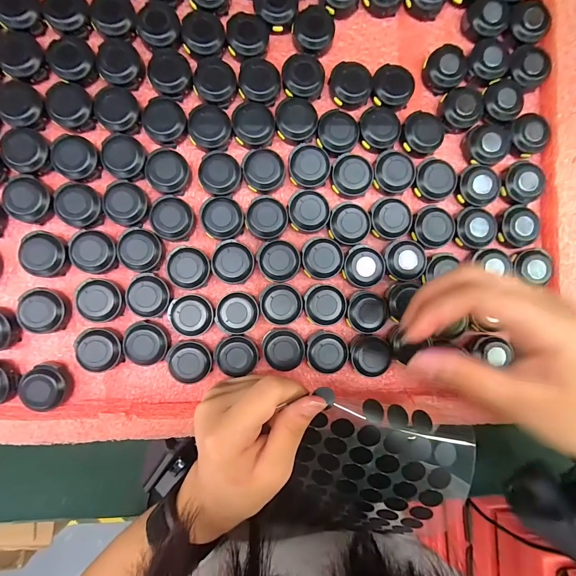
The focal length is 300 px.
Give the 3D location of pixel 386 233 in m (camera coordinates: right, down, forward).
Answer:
(0.071, -0.039, 0.219)

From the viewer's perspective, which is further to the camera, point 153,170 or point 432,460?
point 153,170

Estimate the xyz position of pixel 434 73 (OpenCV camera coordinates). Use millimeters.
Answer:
(106, -155, 219)

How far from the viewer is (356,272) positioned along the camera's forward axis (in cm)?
21.4

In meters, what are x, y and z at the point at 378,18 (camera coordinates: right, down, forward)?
(0.067, -0.199, 0.224)

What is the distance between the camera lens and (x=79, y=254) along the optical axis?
0.202m

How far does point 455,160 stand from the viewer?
0.226 meters

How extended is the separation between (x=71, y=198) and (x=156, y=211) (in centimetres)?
5.6

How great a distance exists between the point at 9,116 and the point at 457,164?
0.312m

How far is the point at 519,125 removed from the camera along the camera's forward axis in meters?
0.219

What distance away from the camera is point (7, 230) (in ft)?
0.681

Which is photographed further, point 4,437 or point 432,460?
point 4,437

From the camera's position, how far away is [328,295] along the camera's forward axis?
8.39 inches

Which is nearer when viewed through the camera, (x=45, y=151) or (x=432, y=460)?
(x=432, y=460)

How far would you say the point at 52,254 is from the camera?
0.200 m

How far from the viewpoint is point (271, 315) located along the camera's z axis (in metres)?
0.212

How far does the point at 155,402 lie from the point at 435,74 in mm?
310

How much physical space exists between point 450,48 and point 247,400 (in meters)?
0.274

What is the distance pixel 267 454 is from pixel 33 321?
0.565 feet

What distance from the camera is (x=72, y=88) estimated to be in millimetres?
205

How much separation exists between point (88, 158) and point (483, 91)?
28.3cm
